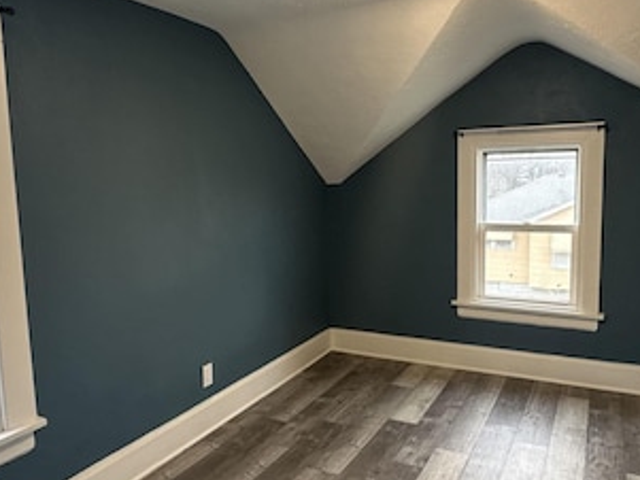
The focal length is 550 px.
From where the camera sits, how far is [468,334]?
394 cm

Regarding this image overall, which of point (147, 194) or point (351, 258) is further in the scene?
point (351, 258)

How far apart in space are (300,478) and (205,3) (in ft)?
7.49

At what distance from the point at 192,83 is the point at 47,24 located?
2.68ft

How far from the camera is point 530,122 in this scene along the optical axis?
11.6 ft

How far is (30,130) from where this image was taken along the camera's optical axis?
7.02ft

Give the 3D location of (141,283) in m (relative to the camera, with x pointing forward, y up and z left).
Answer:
(2.66, -0.21, 0.86)

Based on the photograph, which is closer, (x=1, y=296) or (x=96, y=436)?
(x=1, y=296)

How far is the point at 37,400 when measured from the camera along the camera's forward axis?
7.18 ft

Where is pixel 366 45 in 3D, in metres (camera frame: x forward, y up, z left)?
(2.88, 1.02, -0.25)

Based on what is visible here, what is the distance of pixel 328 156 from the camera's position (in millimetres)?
3942

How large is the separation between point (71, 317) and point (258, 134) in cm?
163

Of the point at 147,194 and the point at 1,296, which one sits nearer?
the point at 1,296

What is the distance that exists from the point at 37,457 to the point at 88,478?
0.29m

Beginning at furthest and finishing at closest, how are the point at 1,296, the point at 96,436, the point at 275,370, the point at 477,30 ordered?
the point at 275,370, the point at 477,30, the point at 96,436, the point at 1,296

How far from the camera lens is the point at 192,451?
9.52 ft

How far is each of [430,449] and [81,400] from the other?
170 cm

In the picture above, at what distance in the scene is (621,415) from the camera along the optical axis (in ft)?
10.3

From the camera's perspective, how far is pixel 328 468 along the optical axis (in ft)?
8.76

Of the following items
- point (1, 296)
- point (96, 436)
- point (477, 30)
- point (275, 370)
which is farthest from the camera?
point (275, 370)

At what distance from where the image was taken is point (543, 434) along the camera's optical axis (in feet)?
9.68

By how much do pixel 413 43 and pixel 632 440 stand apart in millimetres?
2357

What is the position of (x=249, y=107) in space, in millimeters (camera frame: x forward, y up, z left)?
(3360, 807, 425)
